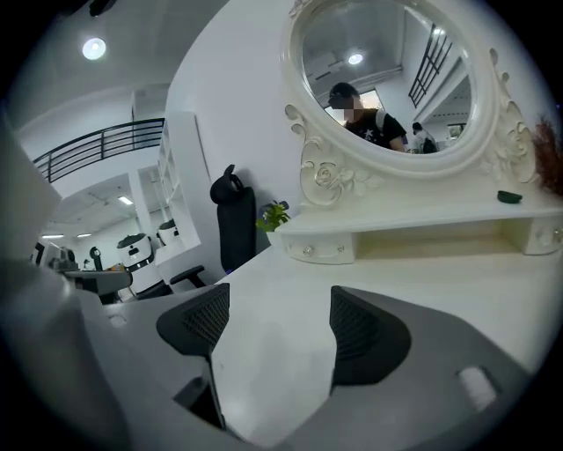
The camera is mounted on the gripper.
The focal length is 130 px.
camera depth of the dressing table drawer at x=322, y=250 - 275 mm
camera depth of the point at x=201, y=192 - 945 mm
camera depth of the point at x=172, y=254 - 838 mm
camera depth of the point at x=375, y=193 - 270 mm
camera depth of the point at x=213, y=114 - 696 mm
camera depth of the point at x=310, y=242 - 285 mm
